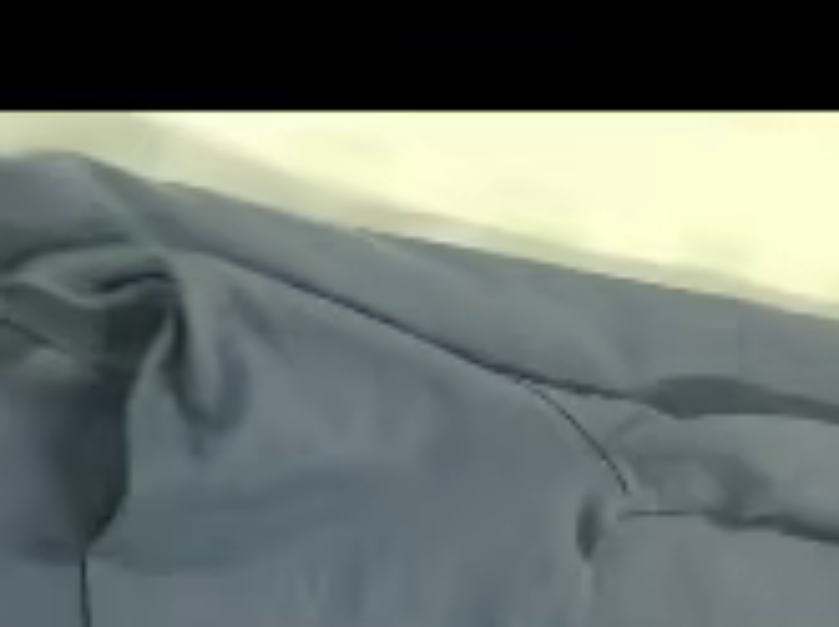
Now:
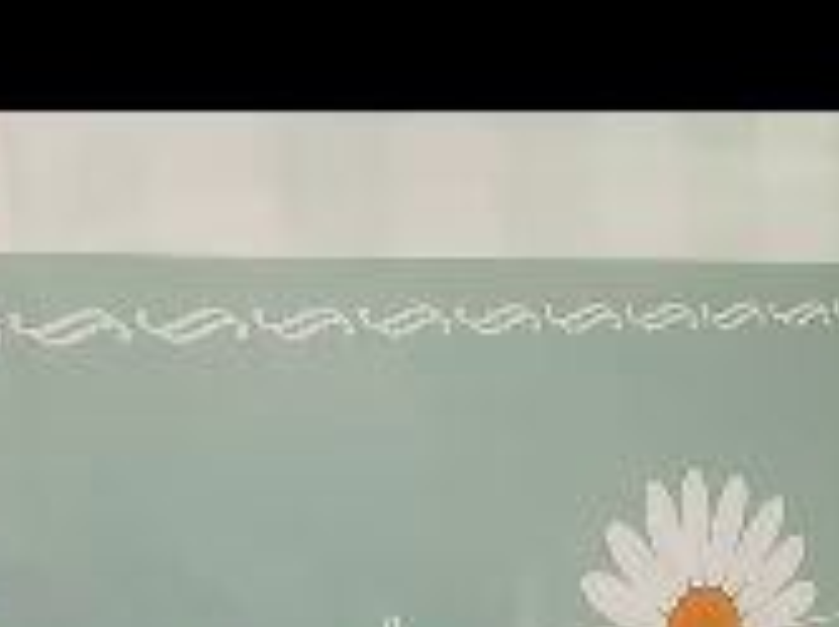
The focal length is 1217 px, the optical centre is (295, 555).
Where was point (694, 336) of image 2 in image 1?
out of view
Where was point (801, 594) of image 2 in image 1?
out of view
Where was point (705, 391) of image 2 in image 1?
out of view
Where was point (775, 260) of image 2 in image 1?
out of view
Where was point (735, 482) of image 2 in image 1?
out of view
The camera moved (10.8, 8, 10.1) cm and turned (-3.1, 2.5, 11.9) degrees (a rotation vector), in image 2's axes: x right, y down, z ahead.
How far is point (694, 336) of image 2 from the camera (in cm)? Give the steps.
In image 1: out of view, so can't triangulate
Depth ≈ 42.8 cm
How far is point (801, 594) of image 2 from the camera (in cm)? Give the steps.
In image 1: out of view, so can't triangulate
Depth ≈ 46.3 cm
